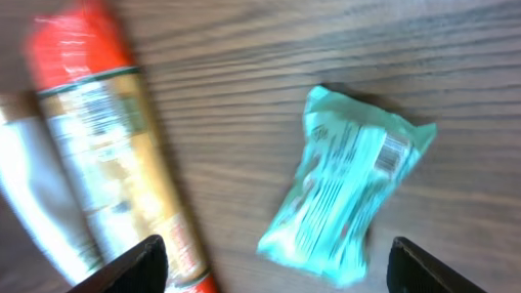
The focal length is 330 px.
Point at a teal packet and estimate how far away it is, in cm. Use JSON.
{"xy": [365, 145], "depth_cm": 20.1}
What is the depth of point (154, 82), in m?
0.27
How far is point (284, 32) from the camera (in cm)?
23.2
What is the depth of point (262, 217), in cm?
27.3
